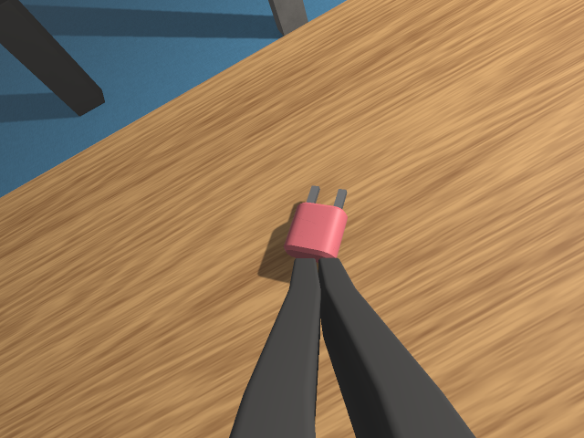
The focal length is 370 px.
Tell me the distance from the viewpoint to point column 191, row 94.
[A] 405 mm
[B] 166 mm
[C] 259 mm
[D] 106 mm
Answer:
A
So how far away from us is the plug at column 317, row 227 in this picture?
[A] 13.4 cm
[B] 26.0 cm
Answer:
B
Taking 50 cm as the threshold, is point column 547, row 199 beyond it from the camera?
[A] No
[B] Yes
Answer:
A
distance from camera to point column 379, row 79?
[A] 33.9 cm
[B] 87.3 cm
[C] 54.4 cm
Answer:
A
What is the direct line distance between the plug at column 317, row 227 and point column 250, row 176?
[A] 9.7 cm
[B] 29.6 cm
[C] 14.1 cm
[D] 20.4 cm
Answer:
A
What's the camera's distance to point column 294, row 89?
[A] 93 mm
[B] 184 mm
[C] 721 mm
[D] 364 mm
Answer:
D
